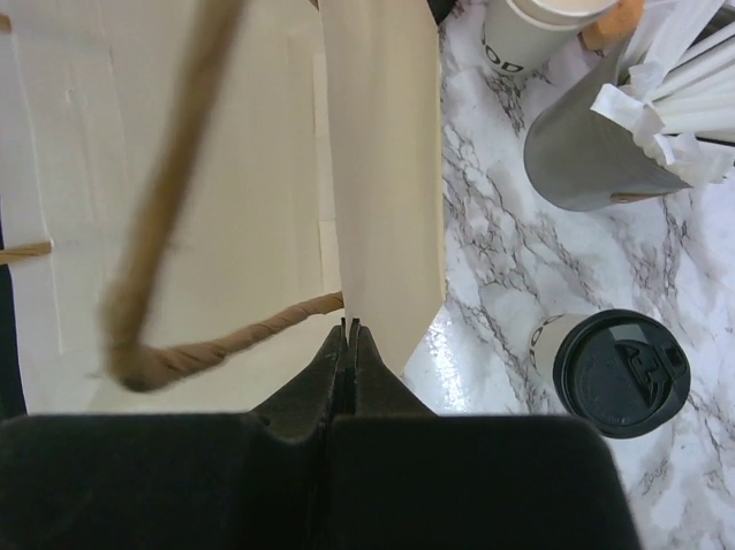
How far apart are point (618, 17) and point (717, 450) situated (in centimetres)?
40.7

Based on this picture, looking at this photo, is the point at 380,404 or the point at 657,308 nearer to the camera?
the point at 380,404

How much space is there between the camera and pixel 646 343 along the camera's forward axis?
0.300m

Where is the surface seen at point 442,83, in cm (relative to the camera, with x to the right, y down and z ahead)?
(7.0, -17.8, 41.9)

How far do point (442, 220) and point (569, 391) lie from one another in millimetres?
183

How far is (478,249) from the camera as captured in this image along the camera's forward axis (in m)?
0.421

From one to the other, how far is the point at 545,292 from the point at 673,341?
131 millimetres

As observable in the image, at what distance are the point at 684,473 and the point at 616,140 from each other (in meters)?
0.345

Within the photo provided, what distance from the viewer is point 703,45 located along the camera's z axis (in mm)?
271

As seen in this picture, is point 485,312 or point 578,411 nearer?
point 578,411

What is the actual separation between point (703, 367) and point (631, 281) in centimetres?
10.8

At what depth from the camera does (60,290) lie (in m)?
0.438

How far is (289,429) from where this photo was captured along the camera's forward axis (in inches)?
2.76

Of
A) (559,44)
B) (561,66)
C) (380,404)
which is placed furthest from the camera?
(561,66)

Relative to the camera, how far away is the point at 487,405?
42.4cm

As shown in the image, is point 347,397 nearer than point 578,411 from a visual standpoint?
Yes

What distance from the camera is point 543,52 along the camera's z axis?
0.353 m

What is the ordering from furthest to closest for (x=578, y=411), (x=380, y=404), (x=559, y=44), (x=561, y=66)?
(x=561, y=66)
(x=559, y=44)
(x=578, y=411)
(x=380, y=404)

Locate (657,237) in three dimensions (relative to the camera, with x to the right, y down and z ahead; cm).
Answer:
(27.2, -3.5, 41.8)

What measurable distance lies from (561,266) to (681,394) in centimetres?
15.2

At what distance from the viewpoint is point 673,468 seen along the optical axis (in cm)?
42.3

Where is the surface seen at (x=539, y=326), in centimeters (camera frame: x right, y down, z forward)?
(15.8, 4.7, 41.3)

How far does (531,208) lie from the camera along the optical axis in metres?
0.419
